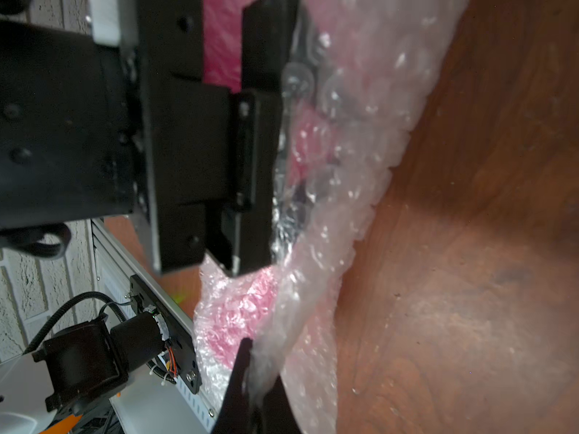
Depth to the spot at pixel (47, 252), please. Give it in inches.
3.1 inches

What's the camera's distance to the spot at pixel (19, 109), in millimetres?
52 millimetres

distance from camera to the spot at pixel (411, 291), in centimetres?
14.8 centimetres

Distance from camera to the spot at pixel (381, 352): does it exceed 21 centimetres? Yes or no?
no

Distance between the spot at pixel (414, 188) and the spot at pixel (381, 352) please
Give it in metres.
0.098 metres

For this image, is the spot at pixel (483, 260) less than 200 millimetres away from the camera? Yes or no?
yes

